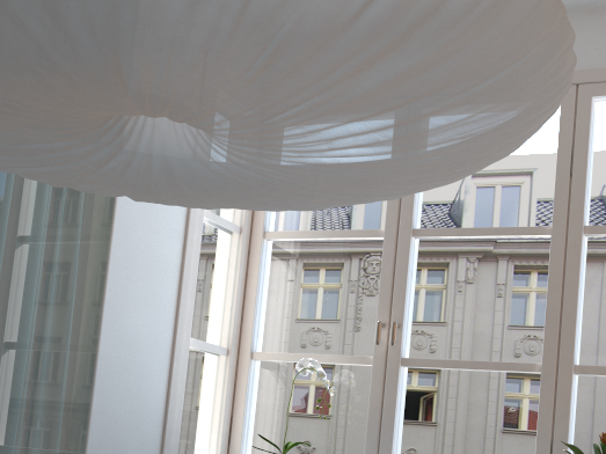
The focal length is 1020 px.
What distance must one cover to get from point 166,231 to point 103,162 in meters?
1.94

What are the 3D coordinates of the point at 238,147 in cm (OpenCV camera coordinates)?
(-11, -14, 185)

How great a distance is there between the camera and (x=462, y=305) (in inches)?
2468

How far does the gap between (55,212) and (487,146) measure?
6.26 ft

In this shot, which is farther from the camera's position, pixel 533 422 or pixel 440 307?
pixel 440 307

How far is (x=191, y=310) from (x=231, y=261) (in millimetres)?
18888

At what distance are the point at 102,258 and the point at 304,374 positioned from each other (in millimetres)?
966

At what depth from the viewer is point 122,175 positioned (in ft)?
6.82

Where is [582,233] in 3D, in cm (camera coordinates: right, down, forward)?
(105, 3, 387)

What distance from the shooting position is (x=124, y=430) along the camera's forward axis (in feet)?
12.1

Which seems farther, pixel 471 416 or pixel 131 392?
pixel 471 416

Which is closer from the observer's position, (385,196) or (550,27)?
(550,27)

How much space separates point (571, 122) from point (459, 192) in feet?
199

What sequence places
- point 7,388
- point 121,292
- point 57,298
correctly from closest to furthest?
point 7,388
point 57,298
point 121,292

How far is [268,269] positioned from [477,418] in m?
23.8

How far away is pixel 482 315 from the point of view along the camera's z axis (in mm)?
61942

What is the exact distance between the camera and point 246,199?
2158mm

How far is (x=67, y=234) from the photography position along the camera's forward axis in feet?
11.3

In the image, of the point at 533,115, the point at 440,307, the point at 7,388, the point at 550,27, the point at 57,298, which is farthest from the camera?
the point at 440,307

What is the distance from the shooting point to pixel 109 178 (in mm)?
2101

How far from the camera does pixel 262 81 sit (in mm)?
1539

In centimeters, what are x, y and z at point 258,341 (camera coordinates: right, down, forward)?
(-181, 468, 4189)

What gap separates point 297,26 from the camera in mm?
1416
